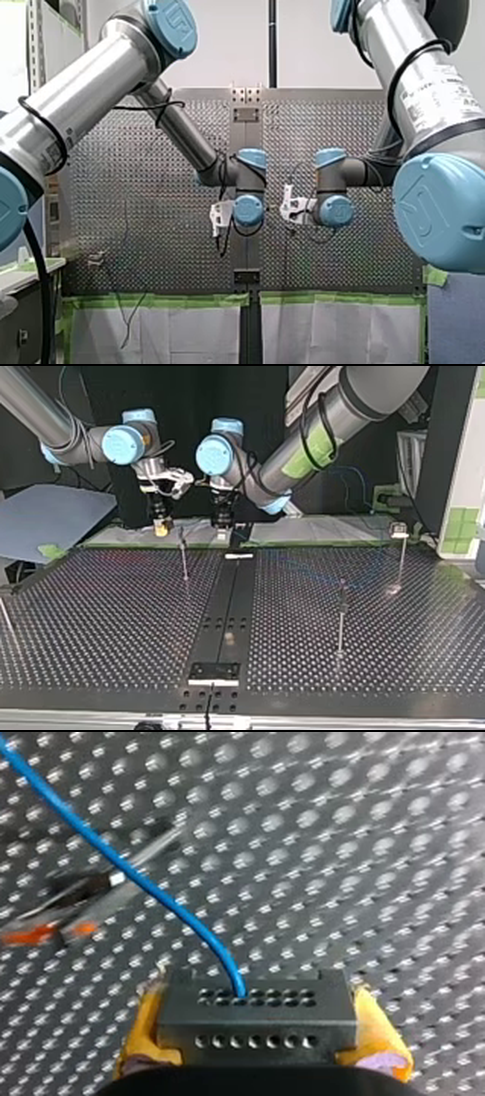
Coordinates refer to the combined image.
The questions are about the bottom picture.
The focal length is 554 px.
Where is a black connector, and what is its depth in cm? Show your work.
Pixel: (257, 1015)
Endpoints: (156, 1017), (354, 1019)
Apparent size = √((354 − 156)² + (1019 − 1017)²) = 198 px
Real size ≈ 4.4 cm
Distance from the camera = focal length × real size / apparent size = 554 × 4.4 / 198 = 12.3 cm
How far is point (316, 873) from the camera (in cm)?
32.0
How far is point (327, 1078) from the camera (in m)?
0.087
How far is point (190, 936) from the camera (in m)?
0.347
